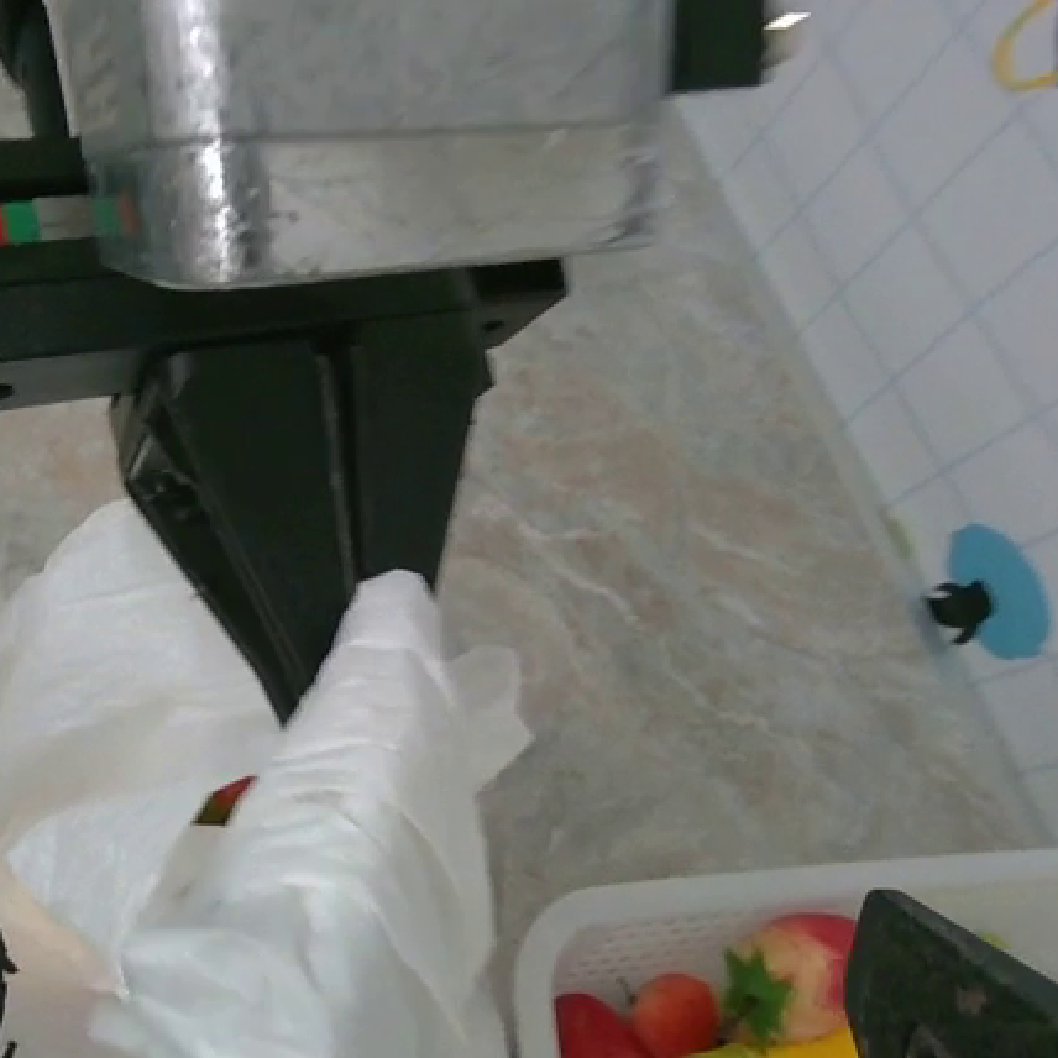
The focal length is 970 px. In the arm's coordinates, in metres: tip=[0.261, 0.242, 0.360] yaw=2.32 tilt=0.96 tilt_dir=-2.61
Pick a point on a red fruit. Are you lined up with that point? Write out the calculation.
Red fruit: at (789, 965)
Where the gripper would land if it went straight down: (173, 1049)
Offset right in the picture ~ 0.223 m
Offset up in the picture ~ 0.029 m
Picture right, in the arm's axes = (cos(yaw), sin(yaw)) = (cos(2.32), sin(2.32)) = (-0.681, 0.732)
Picture up, in the arm's axes = (-sin(yaw), cos(yaw)) = (-0.732, -0.681)
Move = offset right * picture right + offset up * picture up = 0.223 * (-0.681, 0.732) + 0.029 * (-0.732, -0.681) = (-0.173, 0.143) m
Goal = tip + move = (0.261, 0.242) + (-0.173, 0.143) = (0.088, 0.385) m
Length of the move = sqrt((-0.173)**2 + 0.143**2) = 0.224 m
Lined up (within 0.02 m)? 0.224 >= 0.02, so no
